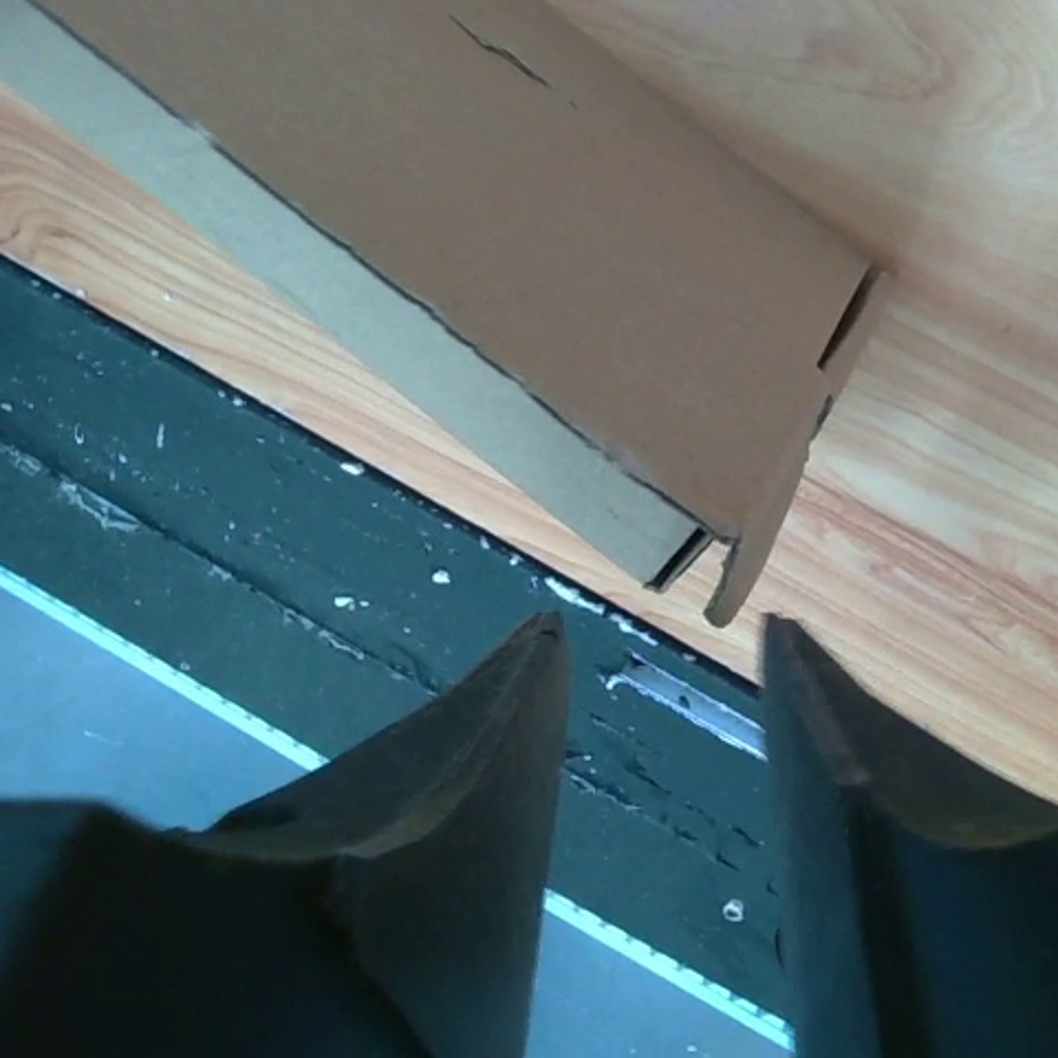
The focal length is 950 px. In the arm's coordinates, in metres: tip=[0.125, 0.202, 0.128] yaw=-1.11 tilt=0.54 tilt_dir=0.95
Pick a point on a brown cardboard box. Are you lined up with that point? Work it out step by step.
Brown cardboard box: pixel (682, 243)
Going straight down, the gripper lands at: (670, 569)
Gap right in the picture ≈ -0.011 m
Gap up in the picture ≈ 0.051 m
Picture right, in the arm's axes = (cos(yaw), sin(yaw)) = (cos(-1.11), sin(-1.11)) = (0.445, -0.896)
Picture up, in the arm's axes = (-sin(yaw), cos(yaw)) = (0.896, 0.445)
Move = gap right × picture right + gap up × picture up = -0.011 × (0.445, -0.896) + 0.051 × (0.896, 0.445) = (0.041, 0.033) m
Goal = tip + move = (0.125, 0.202) + (0.041, 0.033) = (0.166, 0.235) m
Length of the move = √(0.041² + 0.033²) = 0.053 m
Lined up (within 0.02 m)? 0.053 ≥ 0.02, so no
